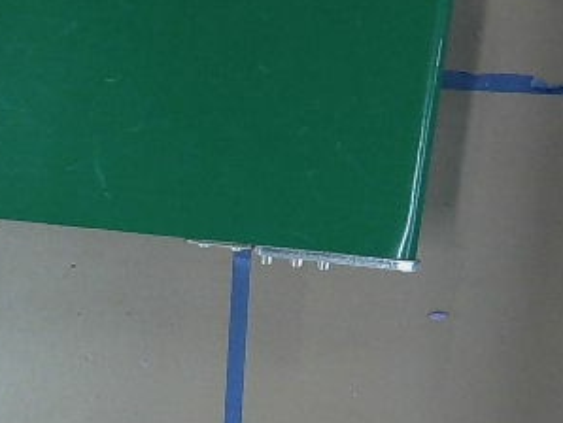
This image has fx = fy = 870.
Work out which of the surface at (333,116) and the surface at (545,395) is closer to the camera. Tell me briefly.
Looks like the surface at (333,116).
Nearer to camera: the surface at (14,286), or the surface at (119,227)? Answer in a sentence.
The surface at (119,227) sits closer.
Tell me whether the surface at (212,331) is closer to the camera than the surface at (240,170). Reply YES or NO.
NO
Give an estimate of the distance between the surface at (14,286) and the surface at (545,395). A rough figure will do. Answer in a sentence.
It comes to 31 centimetres.
Find out if the surface at (426,25) is farther than 30 centimetres from the camera
Reply YES or NO.
YES
